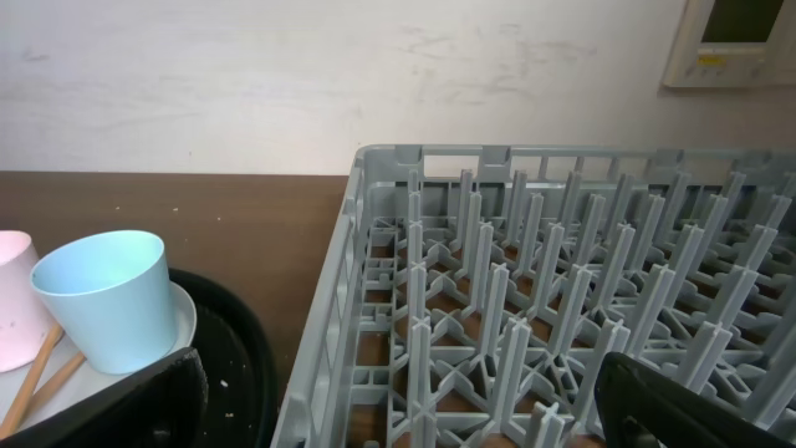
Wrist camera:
What's the horizontal offset of the blue cup at (115,261) from the tool tip in this view? Measure in cm. Answer in JSON. Count right as positive. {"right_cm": -21}
What's the horizontal offset of the wooden chopstick at (20,408) from the tool tip in this view? Measure in cm. Answer in JSON. Use signs: + is right. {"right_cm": -23}
remaining end effector advance to the blue cup at (115,261)? Measure in cm. Answer in JSON. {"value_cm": 19}
How far must the jaws travel forward to reach the level of the wooden chopstick at (20,408)? Measure in cm. Answer in JSON. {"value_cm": 10}
How much higher or lower than the tool line is the wooden chopstick at (20,408), as seen by the wrist camera? Measure in cm. Answer in JSON. Use signs: + is down. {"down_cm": 13}
